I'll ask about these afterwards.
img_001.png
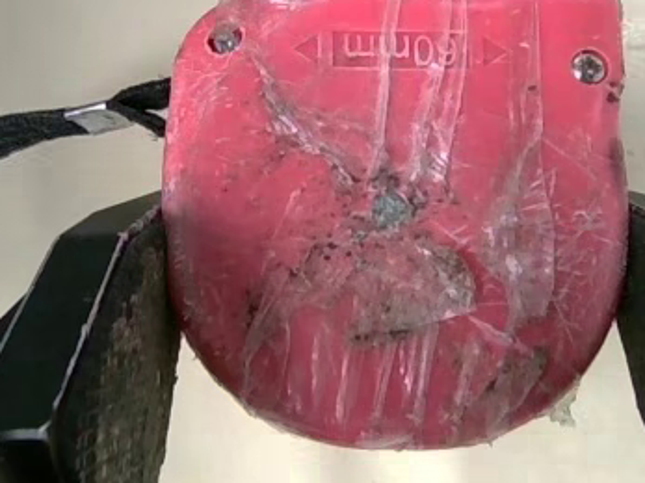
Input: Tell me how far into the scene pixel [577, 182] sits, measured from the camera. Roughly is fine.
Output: around 85 millimetres
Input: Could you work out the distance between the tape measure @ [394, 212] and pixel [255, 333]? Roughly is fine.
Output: around 21 millimetres
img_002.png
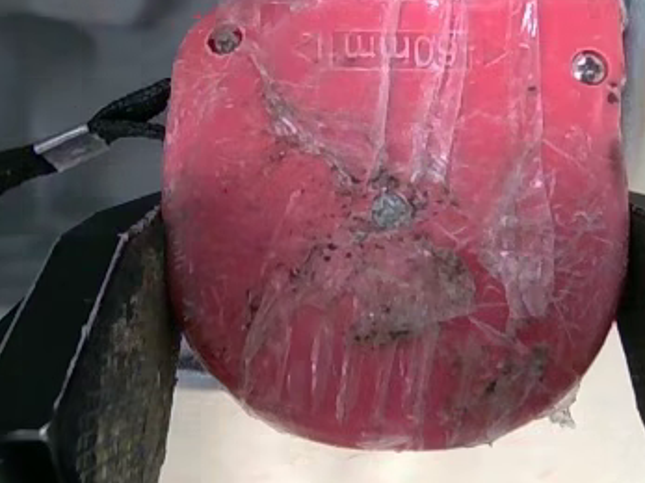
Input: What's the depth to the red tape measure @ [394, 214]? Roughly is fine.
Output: around 83 millimetres
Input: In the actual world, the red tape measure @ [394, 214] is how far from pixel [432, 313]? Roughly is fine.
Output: around 12 millimetres
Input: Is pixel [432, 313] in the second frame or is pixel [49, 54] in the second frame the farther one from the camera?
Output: pixel [49, 54] in the second frame
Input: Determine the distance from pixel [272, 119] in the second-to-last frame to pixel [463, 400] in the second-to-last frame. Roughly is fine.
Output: around 39 millimetres
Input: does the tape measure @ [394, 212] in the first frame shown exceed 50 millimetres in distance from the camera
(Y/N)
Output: Y
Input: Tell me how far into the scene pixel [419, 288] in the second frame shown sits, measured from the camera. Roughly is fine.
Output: around 83 millimetres
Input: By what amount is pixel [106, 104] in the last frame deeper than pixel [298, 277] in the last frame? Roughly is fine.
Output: around 24 millimetres
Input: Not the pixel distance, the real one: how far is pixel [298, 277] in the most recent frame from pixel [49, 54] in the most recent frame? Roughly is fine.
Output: around 52 millimetres
